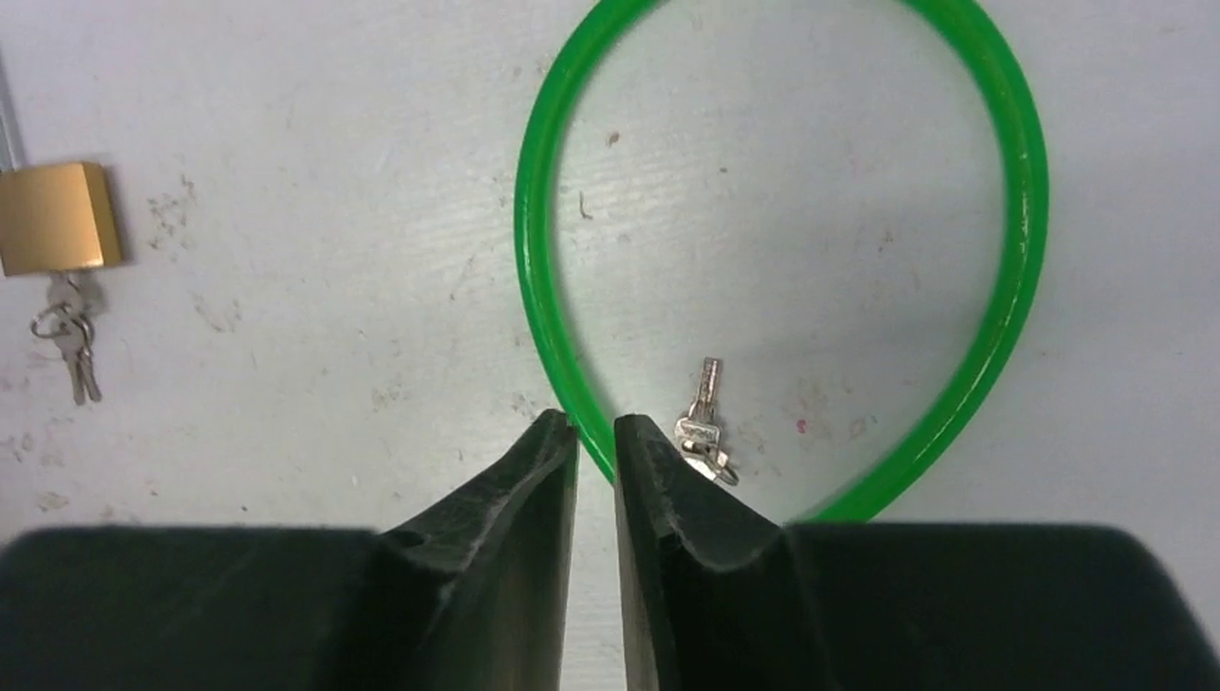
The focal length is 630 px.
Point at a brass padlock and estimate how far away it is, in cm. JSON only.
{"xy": [56, 212], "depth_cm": 26.9}
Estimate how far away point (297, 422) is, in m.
0.28
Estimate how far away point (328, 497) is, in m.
0.29
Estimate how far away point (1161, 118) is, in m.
0.20
